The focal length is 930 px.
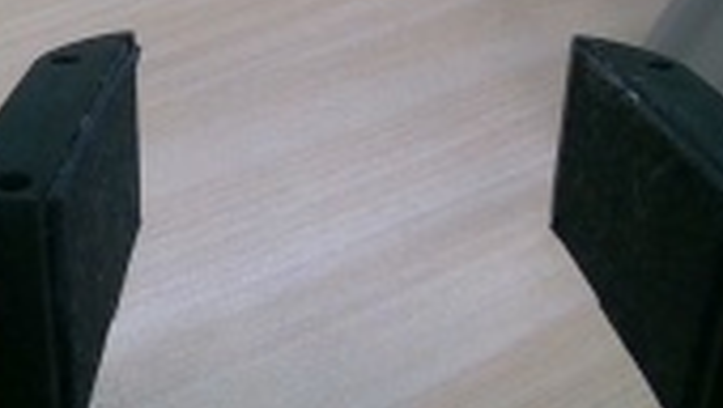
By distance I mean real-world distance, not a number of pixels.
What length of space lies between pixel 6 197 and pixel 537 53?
18.0cm

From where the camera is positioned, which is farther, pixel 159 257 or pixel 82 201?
pixel 159 257

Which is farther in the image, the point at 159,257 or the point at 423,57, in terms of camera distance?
the point at 423,57

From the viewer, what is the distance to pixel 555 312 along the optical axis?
189 millimetres

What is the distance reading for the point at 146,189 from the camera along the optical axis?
0.186 m

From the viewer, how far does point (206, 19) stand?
21.7cm

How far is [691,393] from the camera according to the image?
0.290 ft

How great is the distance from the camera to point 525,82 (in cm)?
22.5

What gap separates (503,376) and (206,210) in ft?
0.215

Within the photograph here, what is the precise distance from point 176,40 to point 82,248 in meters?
0.137

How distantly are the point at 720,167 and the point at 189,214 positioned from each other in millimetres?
121

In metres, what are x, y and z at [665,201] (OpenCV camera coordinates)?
(0.029, 0.000, 0.091)

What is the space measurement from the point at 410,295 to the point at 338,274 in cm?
1.5

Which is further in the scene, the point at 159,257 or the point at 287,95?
the point at 287,95

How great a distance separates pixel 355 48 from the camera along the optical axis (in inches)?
8.69

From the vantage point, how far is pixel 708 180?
83mm

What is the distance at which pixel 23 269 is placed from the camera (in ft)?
0.247

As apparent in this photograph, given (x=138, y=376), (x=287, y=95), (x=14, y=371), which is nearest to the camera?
(x=14, y=371)

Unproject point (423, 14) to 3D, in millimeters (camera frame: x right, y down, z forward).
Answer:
(15, -48, 232)

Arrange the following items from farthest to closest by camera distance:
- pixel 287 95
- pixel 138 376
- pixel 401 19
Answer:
pixel 401 19, pixel 287 95, pixel 138 376

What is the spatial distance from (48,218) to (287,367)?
10.1 centimetres

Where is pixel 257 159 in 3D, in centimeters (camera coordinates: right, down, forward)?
(-2.2, -1.0, 19.6)

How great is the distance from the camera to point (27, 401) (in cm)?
8.0
